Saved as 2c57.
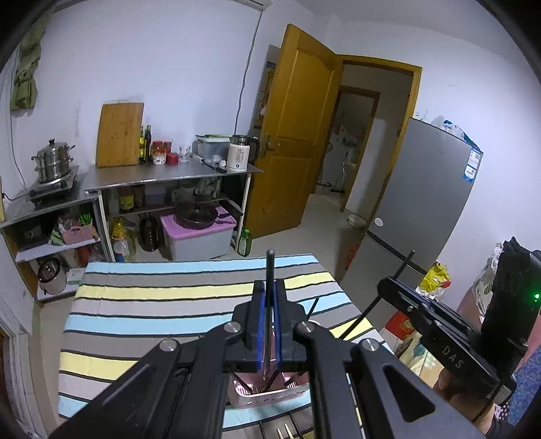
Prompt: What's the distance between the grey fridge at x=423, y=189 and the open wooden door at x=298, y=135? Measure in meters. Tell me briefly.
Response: Estimated: 1.13 meters.

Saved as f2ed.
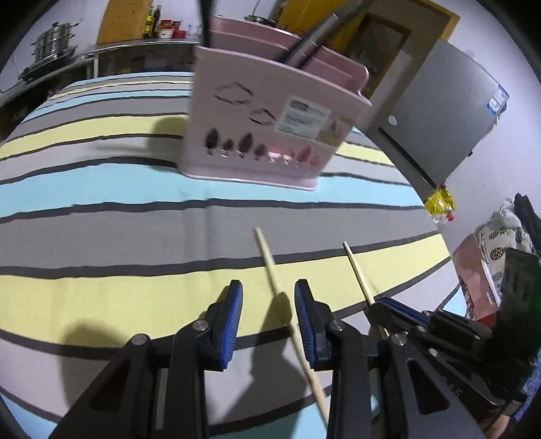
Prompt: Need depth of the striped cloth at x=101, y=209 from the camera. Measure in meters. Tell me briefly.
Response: Roughly 0.12 meters from the viewpoint.

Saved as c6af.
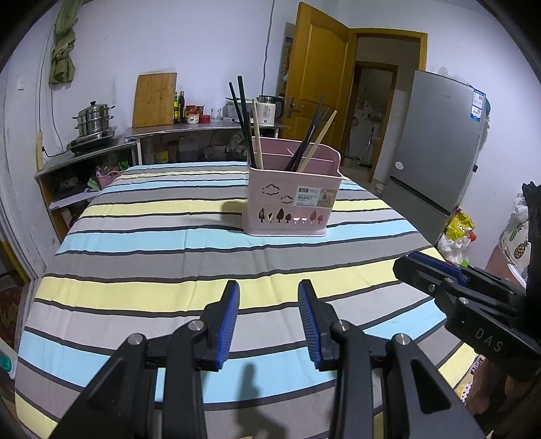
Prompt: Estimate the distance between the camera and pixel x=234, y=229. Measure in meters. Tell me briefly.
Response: Maybe 0.33 meters.

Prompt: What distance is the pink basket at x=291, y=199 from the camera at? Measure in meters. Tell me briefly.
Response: About 0.31 meters from the camera.

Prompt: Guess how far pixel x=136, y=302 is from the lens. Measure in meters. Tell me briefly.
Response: 0.20 meters, roughly.

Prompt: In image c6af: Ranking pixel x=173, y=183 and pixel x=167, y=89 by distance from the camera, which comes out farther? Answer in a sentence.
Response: Pixel x=167, y=89 lies farther out.

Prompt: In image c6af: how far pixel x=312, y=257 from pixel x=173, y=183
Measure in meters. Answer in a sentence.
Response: I get 0.36 meters.

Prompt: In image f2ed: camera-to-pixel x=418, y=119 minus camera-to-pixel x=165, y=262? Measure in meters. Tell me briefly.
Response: Just about 0.64 meters.

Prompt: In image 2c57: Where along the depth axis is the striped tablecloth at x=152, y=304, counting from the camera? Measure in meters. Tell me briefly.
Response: Roughly 0.40 meters from the viewpoint.

